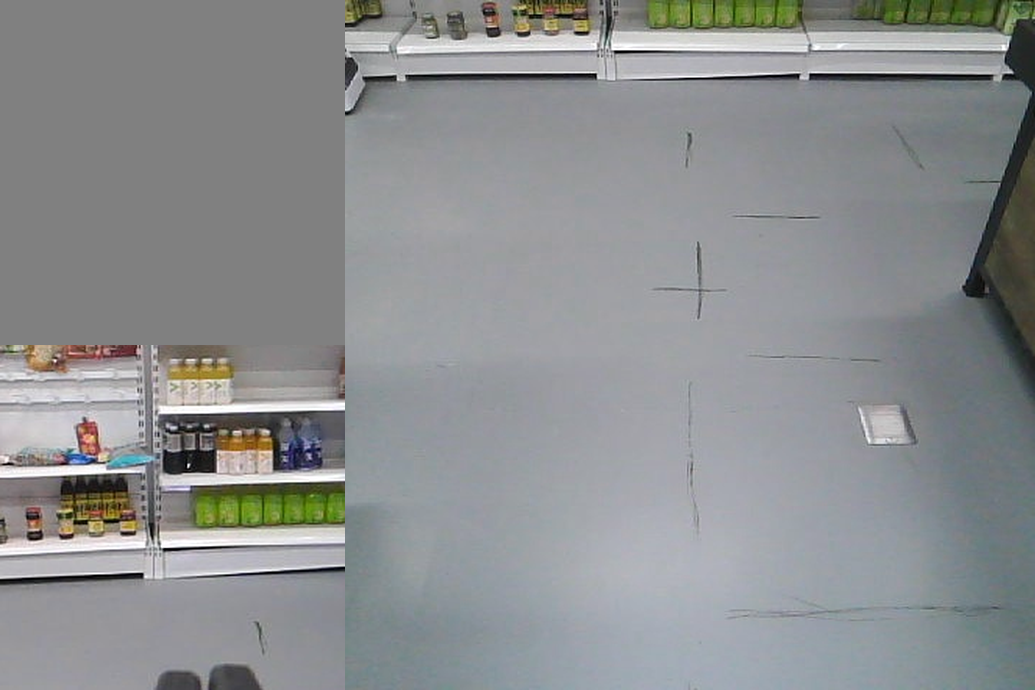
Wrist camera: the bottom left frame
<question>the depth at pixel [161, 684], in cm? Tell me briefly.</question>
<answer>Roughly 11 centimeters.</answer>
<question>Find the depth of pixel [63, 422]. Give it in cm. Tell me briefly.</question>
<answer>Depth: 349 centimeters.</answer>
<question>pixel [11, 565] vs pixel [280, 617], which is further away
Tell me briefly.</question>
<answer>Probably pixel [11, 565].</answer>
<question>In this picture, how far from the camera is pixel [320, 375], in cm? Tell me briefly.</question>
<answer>Roughly 345 centimeters from the viewpoint.</answer>
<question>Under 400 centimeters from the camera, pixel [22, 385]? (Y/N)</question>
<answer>Y</answer>
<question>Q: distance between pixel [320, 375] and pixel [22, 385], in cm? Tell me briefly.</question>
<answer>About 132 centimeters.</answer>
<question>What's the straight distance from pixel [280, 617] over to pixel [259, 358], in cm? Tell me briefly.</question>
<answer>Somewhere around 125 centimeters.</answer>
